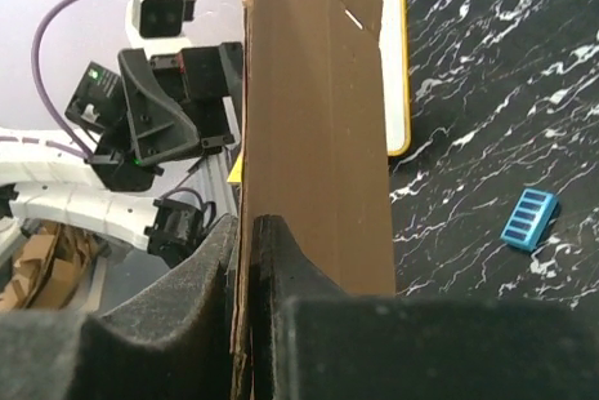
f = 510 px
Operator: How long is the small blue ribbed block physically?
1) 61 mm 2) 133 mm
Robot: 1
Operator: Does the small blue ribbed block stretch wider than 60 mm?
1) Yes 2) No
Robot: 2
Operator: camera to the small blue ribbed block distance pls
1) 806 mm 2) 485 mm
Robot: 2
